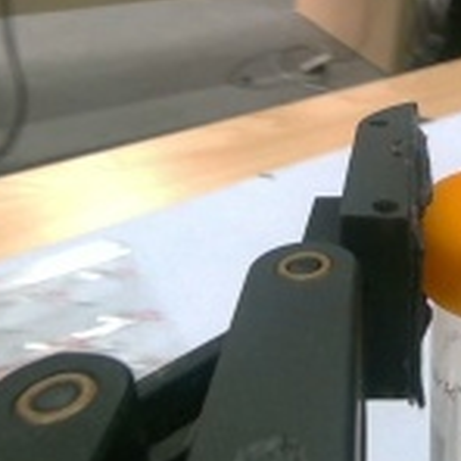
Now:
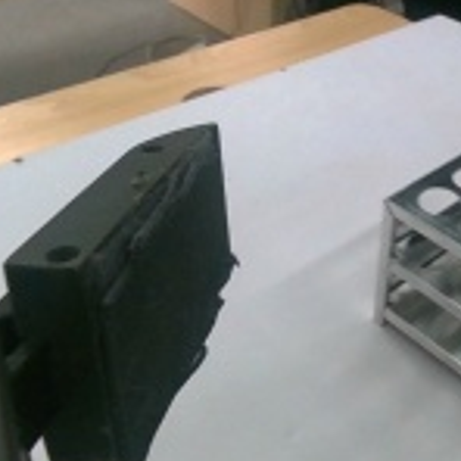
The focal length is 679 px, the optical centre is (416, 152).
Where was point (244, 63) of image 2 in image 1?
[439, 94]
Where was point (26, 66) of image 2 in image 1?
[165, 63]
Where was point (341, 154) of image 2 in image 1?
out of view
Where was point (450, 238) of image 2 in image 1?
out of view
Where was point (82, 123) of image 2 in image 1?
[304, 141]
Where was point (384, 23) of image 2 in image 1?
out of view
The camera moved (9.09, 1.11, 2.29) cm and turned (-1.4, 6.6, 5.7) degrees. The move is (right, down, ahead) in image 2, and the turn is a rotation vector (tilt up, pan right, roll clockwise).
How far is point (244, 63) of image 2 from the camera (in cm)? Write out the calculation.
Match in image 1: (439, 94)
Lens distortion: small
Without the rotation = (439, 94) rotated by (1.4, -6.6, -5.7) degrees = (354, 79)
Disparity in x = 354 - 244 = 110 px
Pixels from centre = 354 - 416 = -62 px
Depth = (focal length * move right - pixels from centre * move ahead) / disparity = (679 * 9.09 - (-62) * 2.29) / 110 = (6172.11 - (-141.98)) / 110 = 6314.09 / 110 = 57.4 cm
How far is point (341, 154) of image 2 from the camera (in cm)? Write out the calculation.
Match in image 1: out of view, so can't triangulate
Depth ~ 43.9 cm
